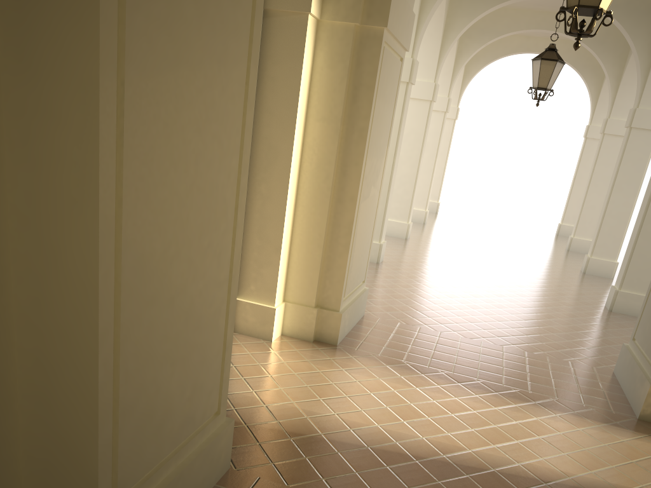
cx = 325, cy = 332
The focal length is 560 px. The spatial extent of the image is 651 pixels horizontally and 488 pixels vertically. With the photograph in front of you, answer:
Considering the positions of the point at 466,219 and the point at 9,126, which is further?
the point at 466,219

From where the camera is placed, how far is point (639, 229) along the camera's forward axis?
10.3m

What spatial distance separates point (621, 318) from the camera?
10.4m

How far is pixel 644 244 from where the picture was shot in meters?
10.3

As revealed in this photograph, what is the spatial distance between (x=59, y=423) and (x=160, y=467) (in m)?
0.78

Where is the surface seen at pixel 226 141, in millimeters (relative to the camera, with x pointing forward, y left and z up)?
(3102, 551, 1067)

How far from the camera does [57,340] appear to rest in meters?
2.48

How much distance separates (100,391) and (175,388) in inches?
27.4

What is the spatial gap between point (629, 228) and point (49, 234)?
31381 millimetres

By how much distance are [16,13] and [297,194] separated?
4.52 metres

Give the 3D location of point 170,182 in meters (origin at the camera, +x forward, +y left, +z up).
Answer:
(2.66, 0.74, 0.72)

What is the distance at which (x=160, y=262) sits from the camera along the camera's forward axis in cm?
274

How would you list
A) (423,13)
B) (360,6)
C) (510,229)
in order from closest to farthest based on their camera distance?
(360,6), (423,13), (510,229)

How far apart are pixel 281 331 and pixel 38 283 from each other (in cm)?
468

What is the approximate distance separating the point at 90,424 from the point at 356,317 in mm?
5452

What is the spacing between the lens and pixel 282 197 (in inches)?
246

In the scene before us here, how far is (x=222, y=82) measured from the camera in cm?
291

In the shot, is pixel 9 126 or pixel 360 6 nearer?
pixel 9 126

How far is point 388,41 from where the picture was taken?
241 inches

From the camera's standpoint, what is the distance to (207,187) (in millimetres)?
3016

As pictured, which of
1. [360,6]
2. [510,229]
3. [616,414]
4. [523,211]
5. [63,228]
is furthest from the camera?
[523,211]

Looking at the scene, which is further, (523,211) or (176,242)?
(523,211)

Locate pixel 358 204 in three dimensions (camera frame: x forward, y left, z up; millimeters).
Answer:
(6581, -395, 1520)
